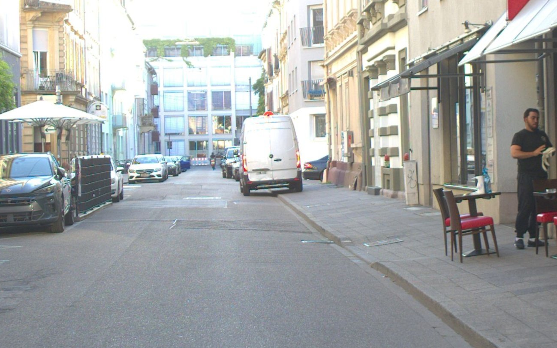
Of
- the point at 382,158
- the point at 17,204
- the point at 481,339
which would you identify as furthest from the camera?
the point at 382,158

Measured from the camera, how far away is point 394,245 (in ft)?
75.0

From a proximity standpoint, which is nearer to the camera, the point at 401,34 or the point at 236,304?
the point at 236,304

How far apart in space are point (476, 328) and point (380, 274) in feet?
20.4

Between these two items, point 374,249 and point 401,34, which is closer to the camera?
point 374,249

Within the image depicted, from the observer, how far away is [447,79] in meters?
29.6

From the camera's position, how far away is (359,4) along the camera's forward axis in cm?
4970

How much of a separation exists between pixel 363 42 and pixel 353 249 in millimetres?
23407

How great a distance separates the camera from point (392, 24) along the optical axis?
36244 mm

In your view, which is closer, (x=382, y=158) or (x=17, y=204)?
(x=17, y=204)

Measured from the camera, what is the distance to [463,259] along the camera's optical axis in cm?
1801

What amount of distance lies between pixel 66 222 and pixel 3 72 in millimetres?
7368

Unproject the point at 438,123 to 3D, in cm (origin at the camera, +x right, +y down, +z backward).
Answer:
(345, -109, -3164)

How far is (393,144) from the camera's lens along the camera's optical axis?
129ft

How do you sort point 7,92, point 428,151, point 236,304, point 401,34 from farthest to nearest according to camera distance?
point 7,92
point 401,34
point 428,151
point 236,304

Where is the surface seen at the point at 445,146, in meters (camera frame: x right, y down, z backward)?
(3.39, -0.56, -29.98)

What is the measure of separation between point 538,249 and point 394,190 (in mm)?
20131

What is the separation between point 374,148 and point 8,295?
29.3m

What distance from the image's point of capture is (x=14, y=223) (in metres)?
27.6

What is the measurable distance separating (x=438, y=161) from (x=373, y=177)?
41.2 ft

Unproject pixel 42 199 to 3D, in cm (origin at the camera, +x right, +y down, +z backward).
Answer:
(-446, 48, -2764)

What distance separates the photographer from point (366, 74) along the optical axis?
155 feet

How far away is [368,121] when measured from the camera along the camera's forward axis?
4715cm
